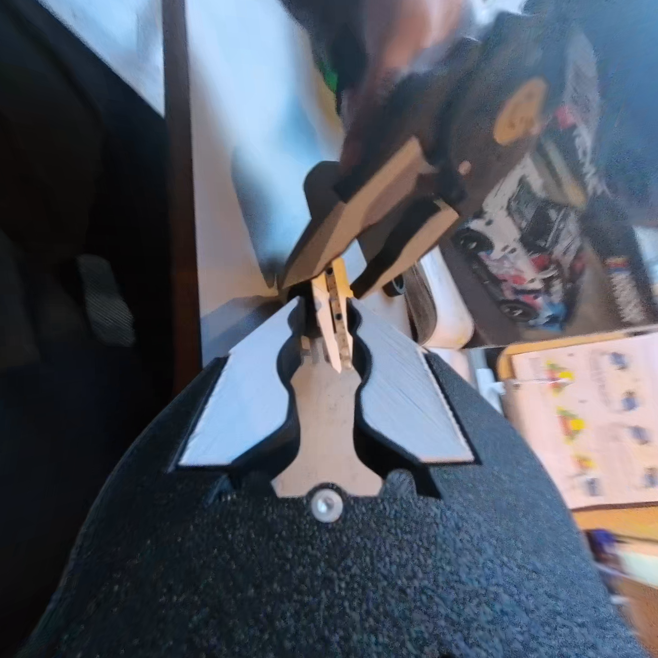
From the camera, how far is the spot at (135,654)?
3.6 cm

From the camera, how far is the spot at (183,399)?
7.8 cm

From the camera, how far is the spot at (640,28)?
8.7 cm

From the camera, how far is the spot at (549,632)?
3.8 cm

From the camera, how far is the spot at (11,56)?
18.5 cm

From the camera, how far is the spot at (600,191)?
41.3 cm

